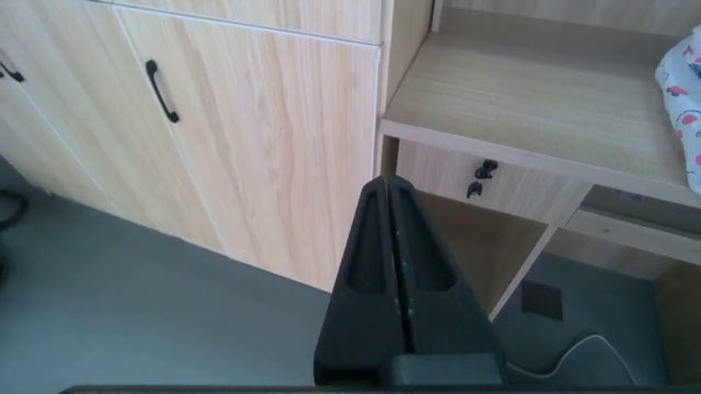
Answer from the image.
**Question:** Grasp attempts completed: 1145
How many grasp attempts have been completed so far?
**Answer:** So far, 1145 grasp attempts have been completed.

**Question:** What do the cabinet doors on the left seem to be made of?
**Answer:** Light-coloured wood

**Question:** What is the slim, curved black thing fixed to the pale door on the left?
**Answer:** A door handle

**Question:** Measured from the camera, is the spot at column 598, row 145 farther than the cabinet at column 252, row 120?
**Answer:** No

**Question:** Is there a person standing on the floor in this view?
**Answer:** No, there is nobody standing on the floor.

